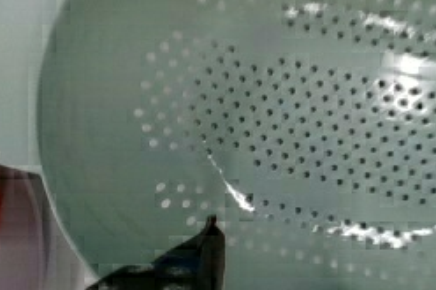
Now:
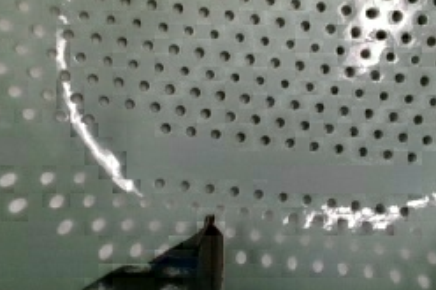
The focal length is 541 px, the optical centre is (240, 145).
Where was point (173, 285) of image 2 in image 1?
on the gripper
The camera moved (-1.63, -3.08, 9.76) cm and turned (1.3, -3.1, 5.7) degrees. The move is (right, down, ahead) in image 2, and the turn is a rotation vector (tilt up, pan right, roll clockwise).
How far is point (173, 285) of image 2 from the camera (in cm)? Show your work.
Match in image 1: it moves with the camera, so can't triangulate
Depth ≈ 11.7 cm
